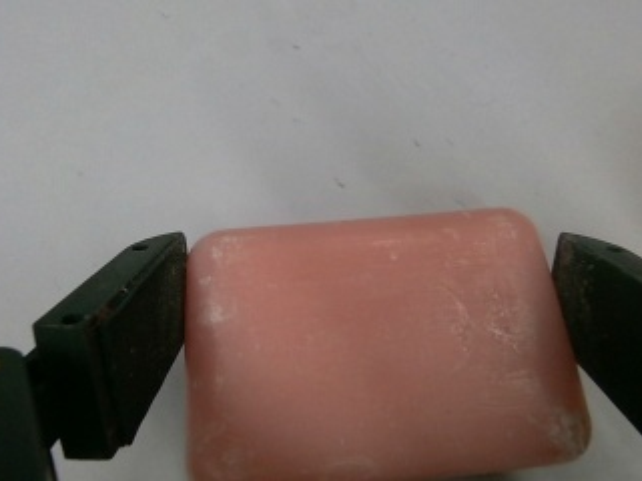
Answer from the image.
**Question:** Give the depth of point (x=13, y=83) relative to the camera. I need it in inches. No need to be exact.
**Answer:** 6in

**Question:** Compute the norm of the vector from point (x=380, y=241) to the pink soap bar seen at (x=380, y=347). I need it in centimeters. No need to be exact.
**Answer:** 2cm

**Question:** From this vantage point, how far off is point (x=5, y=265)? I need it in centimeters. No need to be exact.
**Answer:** 12cm

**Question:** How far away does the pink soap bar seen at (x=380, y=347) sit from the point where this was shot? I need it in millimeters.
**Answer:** 75mm

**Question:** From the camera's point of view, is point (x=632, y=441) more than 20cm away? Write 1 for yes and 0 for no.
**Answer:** 0

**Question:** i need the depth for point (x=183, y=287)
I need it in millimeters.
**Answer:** 88mm

